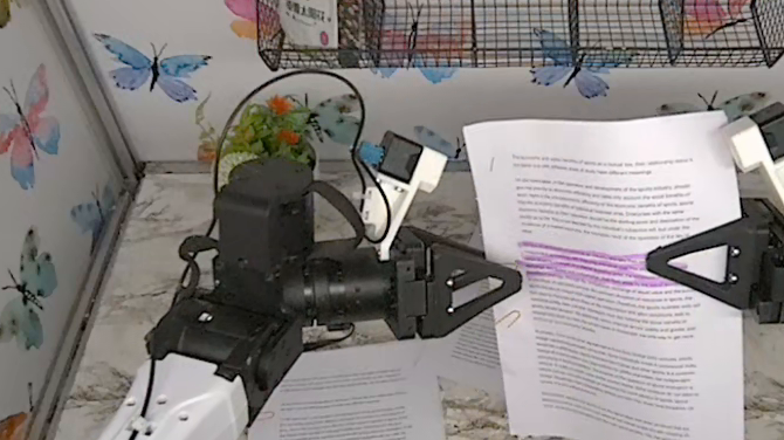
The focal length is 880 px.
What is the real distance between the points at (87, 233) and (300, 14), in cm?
47.2
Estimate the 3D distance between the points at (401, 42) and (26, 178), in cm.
47.6
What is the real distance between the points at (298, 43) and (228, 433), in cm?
54.7
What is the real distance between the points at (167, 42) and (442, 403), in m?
0.58
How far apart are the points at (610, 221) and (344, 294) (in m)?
0.20
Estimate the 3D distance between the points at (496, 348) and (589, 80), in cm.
52.6
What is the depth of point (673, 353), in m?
0.69
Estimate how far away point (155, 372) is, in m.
0.53
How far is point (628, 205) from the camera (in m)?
0.65
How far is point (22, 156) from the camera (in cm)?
104.1
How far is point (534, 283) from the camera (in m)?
0.73
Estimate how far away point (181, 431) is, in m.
0.51
